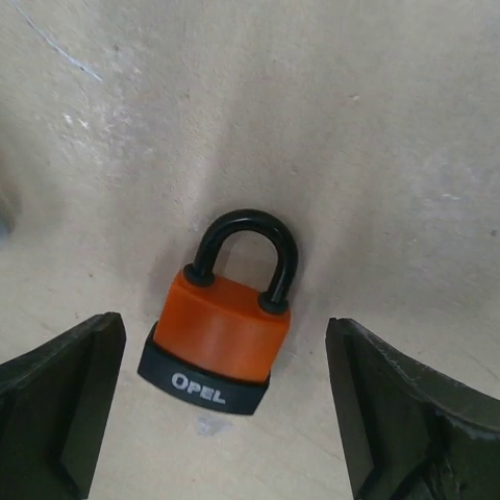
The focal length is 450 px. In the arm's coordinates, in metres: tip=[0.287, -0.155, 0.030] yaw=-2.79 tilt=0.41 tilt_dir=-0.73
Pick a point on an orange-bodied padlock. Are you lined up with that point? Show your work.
Orange-bodied padlock: at (220, 328)
Spot straight below the gripper: (223, 327)
Gap right in the picture ≈ 0.001 m
Gap up in the picture ≈ 0.002 m
Picture right, in the arm's axes = (cos(yaw), sin(yaw)) = (cos(-2.79), sin(-2.79)) = (-0.939, -0.344)
Picture up, in the arm's axes = (-sin(yaw), cos(yaw)) = (0.344, -0.939)
Move = gap right × picture right + gap up × picture up = 0.001 × (-0.939, -0.344) + 0.002 × (0.344, -0.939) = (0.000, -0.002) m
New position = tip + move = (0.287, -0.155) + (0.000, -0.002) = (0.287, -0.157) m
Length of the move = √(0.000² + (-0.002)²) = 0.002 m
Lined up (within 0.02 m)? 0.002 < 0.02, so yes
